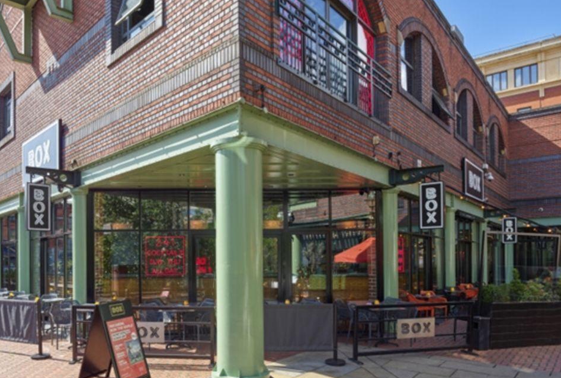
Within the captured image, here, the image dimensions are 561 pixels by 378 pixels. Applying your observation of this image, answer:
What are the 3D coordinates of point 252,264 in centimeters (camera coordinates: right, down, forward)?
(-36, 98, 633)

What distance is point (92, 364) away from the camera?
6.45 meters

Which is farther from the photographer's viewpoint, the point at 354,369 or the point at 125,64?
the point at 125,64

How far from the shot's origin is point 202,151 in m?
7.13

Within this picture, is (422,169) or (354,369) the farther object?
(422,169)

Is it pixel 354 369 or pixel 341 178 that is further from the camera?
pixel 341 178

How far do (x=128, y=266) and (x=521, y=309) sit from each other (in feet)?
26.3

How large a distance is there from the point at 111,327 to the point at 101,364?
0.66 metres

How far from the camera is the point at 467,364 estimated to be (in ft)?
25.7

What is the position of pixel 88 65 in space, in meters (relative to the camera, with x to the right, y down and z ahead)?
(-4.02, -2.58, 10.03)

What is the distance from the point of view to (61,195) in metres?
11.7

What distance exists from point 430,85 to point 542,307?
6.84 m

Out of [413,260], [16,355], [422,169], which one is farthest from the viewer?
[413,260]

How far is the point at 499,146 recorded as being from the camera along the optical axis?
22.8 metres

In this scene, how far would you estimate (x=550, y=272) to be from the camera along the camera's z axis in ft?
53.1

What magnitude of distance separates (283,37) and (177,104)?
7.01ft

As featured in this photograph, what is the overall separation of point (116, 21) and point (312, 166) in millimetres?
4663

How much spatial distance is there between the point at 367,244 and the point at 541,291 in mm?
3509

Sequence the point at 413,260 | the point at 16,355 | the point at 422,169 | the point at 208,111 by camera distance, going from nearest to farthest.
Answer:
1. the point at 208,111
2. the point at 16,355
3. the point at 422,169
4. the point at 413,260

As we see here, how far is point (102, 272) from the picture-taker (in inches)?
420

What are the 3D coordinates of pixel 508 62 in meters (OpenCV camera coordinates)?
(21.76, -12.09, 46.44)

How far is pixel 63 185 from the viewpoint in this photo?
10174mm

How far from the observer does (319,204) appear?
11.0m
